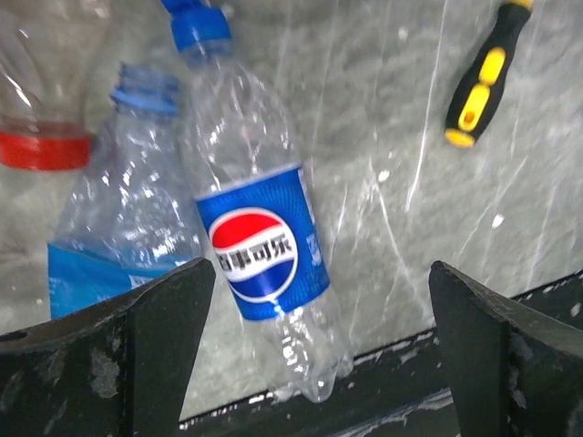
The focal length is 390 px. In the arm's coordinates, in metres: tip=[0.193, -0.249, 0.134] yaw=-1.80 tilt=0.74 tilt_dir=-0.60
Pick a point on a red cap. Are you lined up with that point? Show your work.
Red cap: pixel (46, 154)
Where the gripper would land if lowered vertically: (284, 226)
Error right in the image ≈ -0.114 m
Error up in the image ≈ 0.040 m
Image right, in the arm's axes = (cos(yaw), sin(yaw)) = (cos(-1.80), sin(-1.80)) = (-0.227, -0.974)
Image up, in the arm's axes = (-sin(yaw), cos(yaw)) = (0.974, -0.227)
Move = error right × image right + error up × image up = -0.114 × (-0.227, -0.974) + 0.040 × (0.974, -0.227) = (0.065, 0.102) m
Target = tip + move = (0.193, -0.249) + (0.065, 0.102) = (0.258, -0.147) m
Length of the move = √(0.065² + 0.102²) = 0.121 m
Lined up (within 0.02 m)? 0.121 ≥ 0.02, so no
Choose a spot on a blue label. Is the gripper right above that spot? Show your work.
Blue label: pixel (258, 216)
Where the gripper would land if lowered vertically: (284, 226)
Error right in the image ≈ -0.015 m
Error up in the image ≈ 0.007 m
Image right, in the arm's axes = (cos(yaw), sin(yaw)) = (cos(-1.80), sin(-1.80)) = (-0.227, -0.974)
Image up, in the arm's axes = (-sin(yaw), cos(yaw)) = (0.974, -0.227)
Move = error right × image right + error up × image up = -0.015 × (-0.227, -0.974) + 0.007 × (0.974, -0.227) = (0.010, 0.013) m
Target = tip + move = (0.193, -0.249) + (0.010, 0.013) = (0.203, -0.236) m
Length of the move = √(0.010² + 0.013²) = 0.016 m
Lined up (within 0.02 m)? 0.016 < 0.02, so yes
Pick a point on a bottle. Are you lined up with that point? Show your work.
Bottle: pixel (241, 158)
Where the gripper would land if lowered vertically: (284, 226)
Error right in the image ≈ -0.021 m
Error up in the image ≈ 0.037 m
Image right, in the arm's axes = (cos(yaw), sin(yaw)) = (cos(-1.80), sin(-1.80)) = (-0.227, -0.974)
Image up, in the arm's axes = (-sin(yaw), cos(yaw)) = (0.974, -0.227)
Move = error right × image right + error up × image up = -0.021 × (-0.227, -0.974) + 0.037 × (0.974, -0.227) = (0.041, 0.012) m
Target = tip + move = (0.193, -0.249) + (0.041, 0.012) = (0.234, -0.237) m
Length of the move = √(0.041² + 0.012²) = 0.043 m
Lined up (within 0.02 m)? 0.043 ≥ 0.02, so no
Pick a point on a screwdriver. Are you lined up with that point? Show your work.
Screwdriver: pixel (477, 96)
Where the gripper would land if lowered vertically: (284, 226)
Error right in the image ≈ 0.128 m
Error up in the image ≈ 0.076 m
Image right, in the arm's axes = (cos(yaw), sin(yaw)) = (cos(-1.80), sin(-1.80)) = (-0.227, -0.974)
Image up, in the arm's axes = (-sin(yaw), cos(yaw)) = (0.974, -0.227)
Move = error right × image right + error up × image up = 0.128 × (-0.227, -0.974) + 0.076 × (0.974, -0.227) = (0.045, -0.142) m
Target = tip + move = (0.193, -0.249) + (0.045, -0.142) = (0.238, -0.391) m
Length of the move = √(0.045² + (-0.142)²) = 0.149 m
Lined up (within 0.02 m)? 0.149 ≥ 0.02, so no
